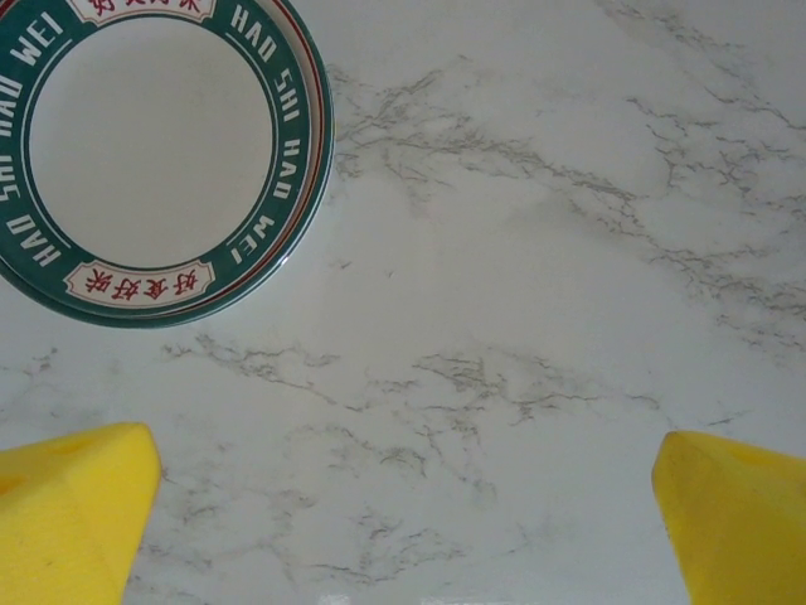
* **fingertip-to-green-rimmed plate @ (x=153, y=140) distance:** 23 centimeters
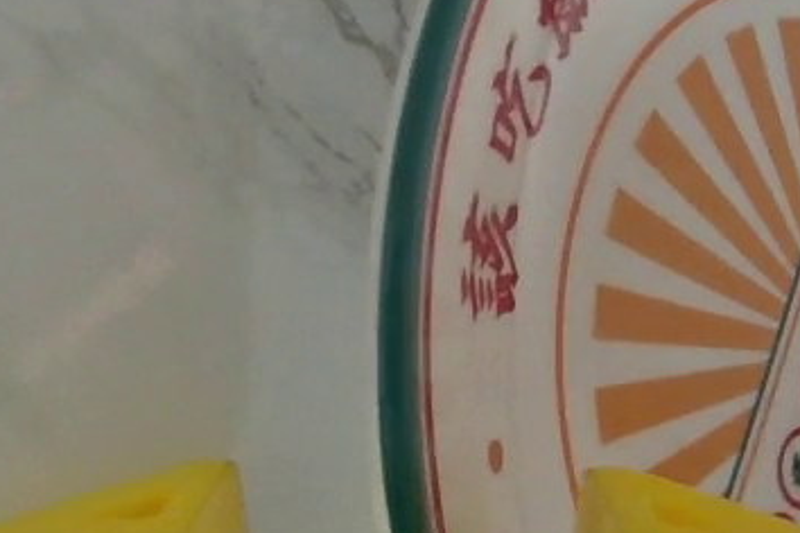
* **fingertip-to-unloaded plate @ (x=769, y=265) distance:** 7 centimeters
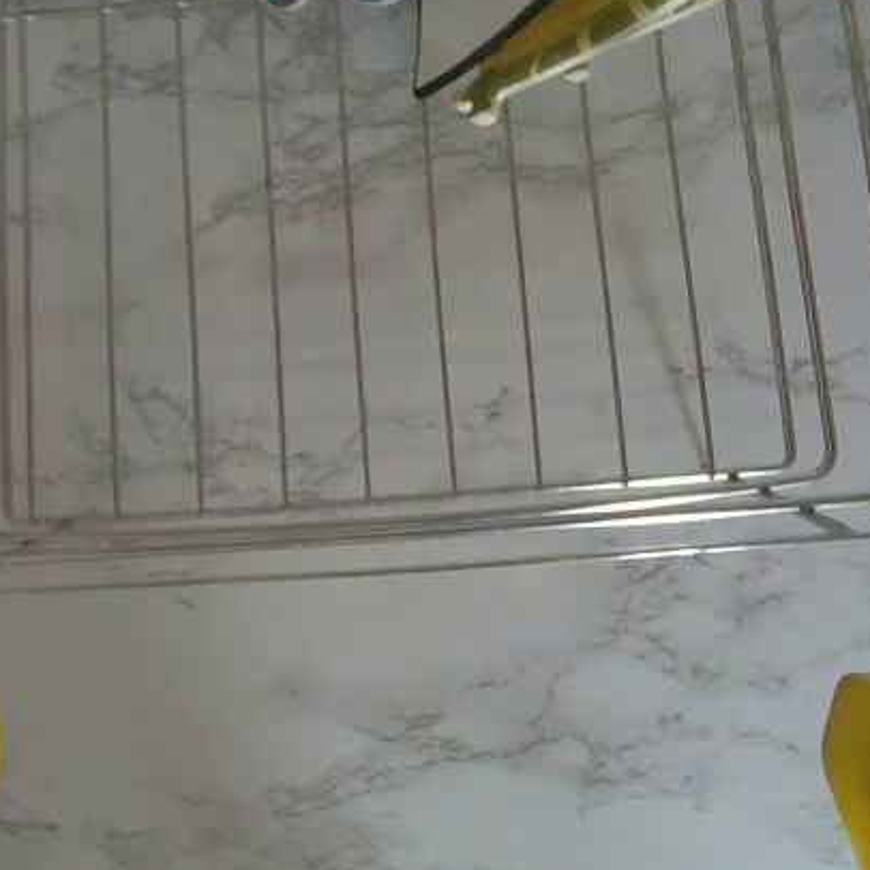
* **fingertip-to-dish rack @ (x=365, y=521) distance:** 23 centimeters
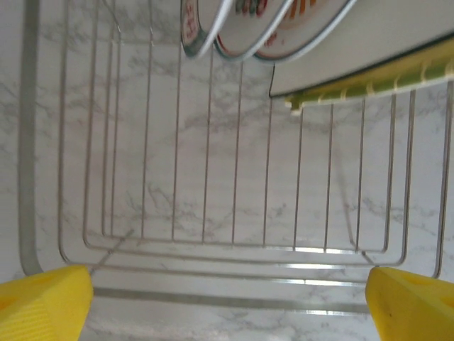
* **fingertip-to-whitish square plate @ (x=383, y=42) distance:** 16 centimeters
